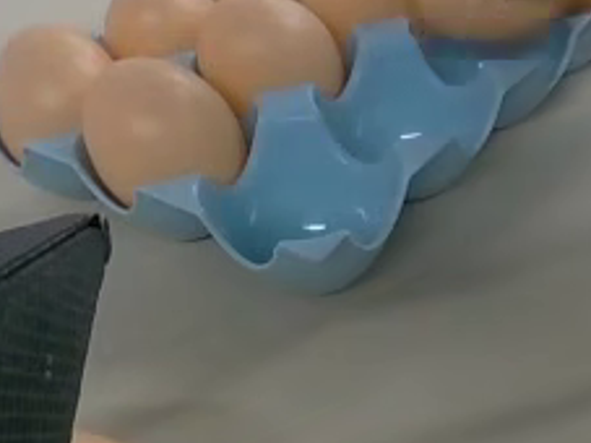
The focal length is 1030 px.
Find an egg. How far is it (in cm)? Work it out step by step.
Location: (50, 66)
Opposite edges: (10, 152), (69, 28)
Size in the image = sqrt((69 - 10)^2 + (152 - 28)^2) = 137 px
Physical size: about 4.0 cm
Depth = focal length * physical size / size in the image = 1030 * 4.0 / 137 = 30.1 cm
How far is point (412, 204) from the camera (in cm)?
29.6
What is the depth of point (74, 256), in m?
0.093
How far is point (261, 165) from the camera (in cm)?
27.0
